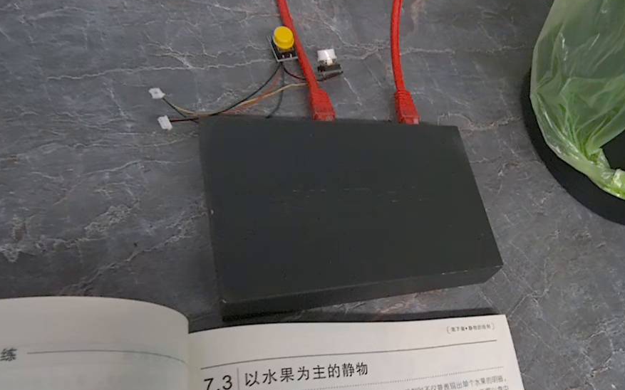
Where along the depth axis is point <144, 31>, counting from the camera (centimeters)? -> 34.1 cm
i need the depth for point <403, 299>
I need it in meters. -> 0.277 m
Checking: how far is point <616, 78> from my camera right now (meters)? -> 0.238 m
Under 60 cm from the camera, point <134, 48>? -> Yes
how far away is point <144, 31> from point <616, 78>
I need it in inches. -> 11.0 in
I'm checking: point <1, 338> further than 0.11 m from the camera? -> Yes
